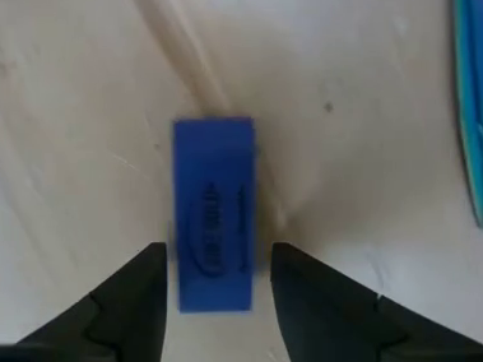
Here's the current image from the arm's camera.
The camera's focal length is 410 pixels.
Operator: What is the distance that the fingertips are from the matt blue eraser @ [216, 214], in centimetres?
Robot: 1.3 centimetres
